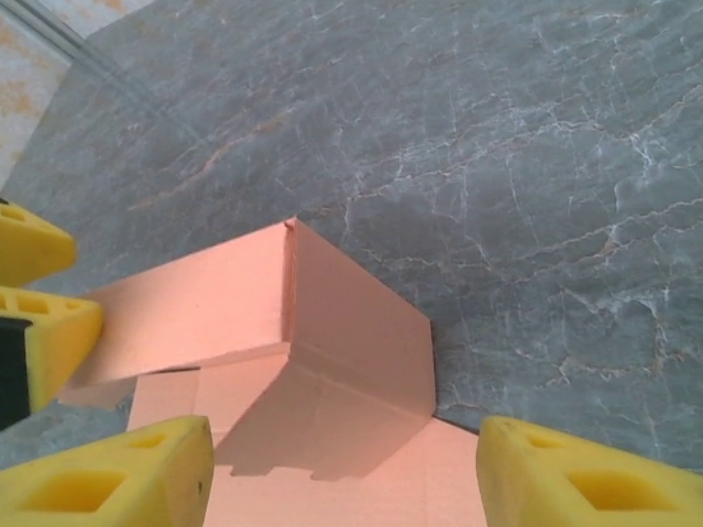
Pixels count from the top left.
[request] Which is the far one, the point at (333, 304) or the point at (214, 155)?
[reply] the point at (214, 155)
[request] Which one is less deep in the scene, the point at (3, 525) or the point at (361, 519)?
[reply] the point at (3, 525)
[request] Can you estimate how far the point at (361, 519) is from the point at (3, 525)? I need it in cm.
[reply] 17.4 centimetres
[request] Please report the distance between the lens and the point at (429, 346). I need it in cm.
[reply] 21.9 centimetres
